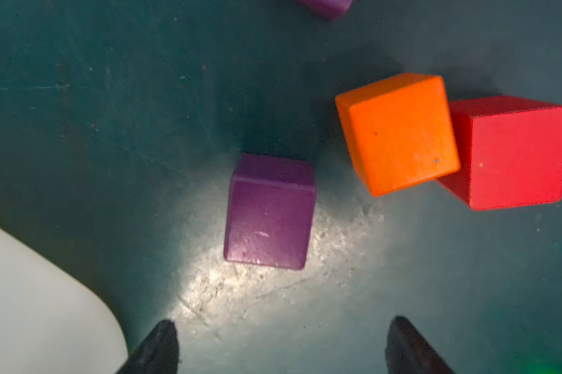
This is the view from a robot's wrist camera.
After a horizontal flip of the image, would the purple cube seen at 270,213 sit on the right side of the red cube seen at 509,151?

yes

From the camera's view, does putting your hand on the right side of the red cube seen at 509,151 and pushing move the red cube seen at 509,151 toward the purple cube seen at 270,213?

yes

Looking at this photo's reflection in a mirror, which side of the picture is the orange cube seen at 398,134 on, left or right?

left

